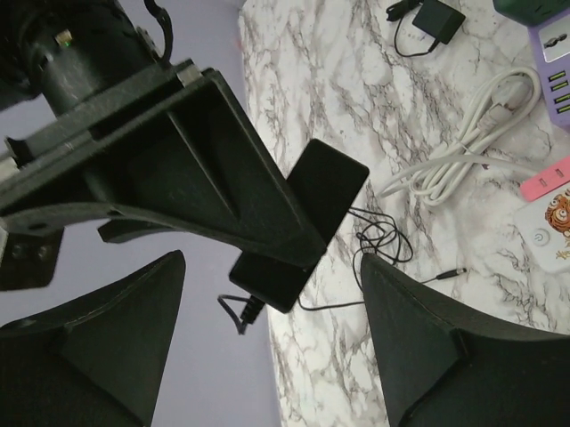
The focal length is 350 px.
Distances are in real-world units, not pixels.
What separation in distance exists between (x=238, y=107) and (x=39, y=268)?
0.154m

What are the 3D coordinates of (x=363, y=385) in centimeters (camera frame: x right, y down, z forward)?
(11.6, 25.8, 53.3)

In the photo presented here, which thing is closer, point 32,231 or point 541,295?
point 32,231

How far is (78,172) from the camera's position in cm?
13.2

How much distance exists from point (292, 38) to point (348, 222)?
0.401 meters

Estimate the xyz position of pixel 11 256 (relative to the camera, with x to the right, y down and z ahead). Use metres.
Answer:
(-0.141, 0.020, 0.176)

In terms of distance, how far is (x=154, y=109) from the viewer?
12.8 centimetres

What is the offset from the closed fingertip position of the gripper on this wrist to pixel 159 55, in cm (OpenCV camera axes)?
(-6.1, -10.5, 3.5)

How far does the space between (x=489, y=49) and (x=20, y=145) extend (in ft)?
1.463

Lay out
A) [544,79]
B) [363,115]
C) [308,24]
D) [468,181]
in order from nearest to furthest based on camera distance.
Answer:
[544,79] → [468,181] → [363,115] → [308,24]

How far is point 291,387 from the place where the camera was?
2.252 ft

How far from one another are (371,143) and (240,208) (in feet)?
1.411

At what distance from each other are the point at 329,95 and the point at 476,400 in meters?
0.597

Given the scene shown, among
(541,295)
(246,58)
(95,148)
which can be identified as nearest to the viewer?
(95,148)

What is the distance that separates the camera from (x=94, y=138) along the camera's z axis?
132mm

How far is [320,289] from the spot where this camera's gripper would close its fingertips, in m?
0.487

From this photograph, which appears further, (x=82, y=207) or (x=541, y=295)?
(x=541, y=295)

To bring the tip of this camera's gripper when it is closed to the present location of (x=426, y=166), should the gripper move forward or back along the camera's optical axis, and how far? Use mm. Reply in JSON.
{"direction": "forward", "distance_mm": 267}

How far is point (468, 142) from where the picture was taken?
38.3cm

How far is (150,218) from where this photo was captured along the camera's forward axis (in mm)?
132

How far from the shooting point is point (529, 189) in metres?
0.281

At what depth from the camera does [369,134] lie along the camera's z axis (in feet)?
1.737

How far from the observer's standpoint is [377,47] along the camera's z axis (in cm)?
51.8

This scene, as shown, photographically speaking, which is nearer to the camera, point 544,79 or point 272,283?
point 272,283

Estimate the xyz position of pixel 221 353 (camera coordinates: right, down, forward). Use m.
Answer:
(-0.132, 0.269, 0.689)

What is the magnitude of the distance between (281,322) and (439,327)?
67.0 centimetres

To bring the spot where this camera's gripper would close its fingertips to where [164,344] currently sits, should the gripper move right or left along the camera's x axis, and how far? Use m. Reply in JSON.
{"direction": "left", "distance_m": 0.037}
